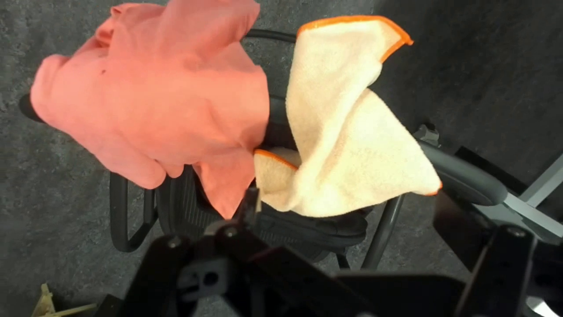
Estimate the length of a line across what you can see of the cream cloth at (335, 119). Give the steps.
Real size ~ 16.9 cm
Endpoints: (316, 20), (354, 210)
Size in pixels = sqrt((354 - 316)**2 + (210 - 20)**2) = 194 px
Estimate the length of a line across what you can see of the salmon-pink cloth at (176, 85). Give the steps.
Real size ~ 18.0 cm
Endpoints: (78, 49), (268, 120)
Size in pixels = sqrt((268 - 78)**2 + (120 - 49)**2) = 203 px
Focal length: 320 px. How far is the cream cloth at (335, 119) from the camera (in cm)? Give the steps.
Depth = focal length * real size / size in pixels = 320 * 16.9 / 194 = 27.9 cm
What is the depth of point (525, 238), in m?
0.11
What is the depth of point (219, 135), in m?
0.28
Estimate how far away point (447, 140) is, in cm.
128.4
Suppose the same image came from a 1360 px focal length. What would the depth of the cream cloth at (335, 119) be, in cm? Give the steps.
Depth = focal length * real size / size in pixels = 1360 * 16.9 / 194 = 118.5 cm
